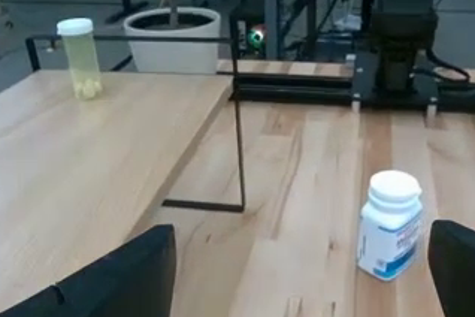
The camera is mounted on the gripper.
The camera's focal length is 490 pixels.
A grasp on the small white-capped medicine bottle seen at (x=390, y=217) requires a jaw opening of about 5.0 centimetres.
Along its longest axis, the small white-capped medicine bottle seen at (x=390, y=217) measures 9.3 centimetres.
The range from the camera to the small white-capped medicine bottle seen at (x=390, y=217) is 38.6 centimetres.
